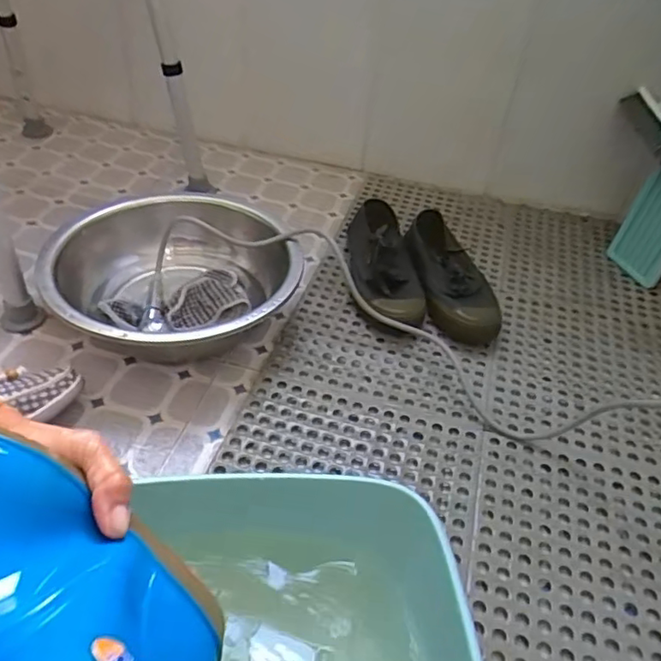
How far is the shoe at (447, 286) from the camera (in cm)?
85.7
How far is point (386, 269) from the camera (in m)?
0.811
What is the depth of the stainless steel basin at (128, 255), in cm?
78.1
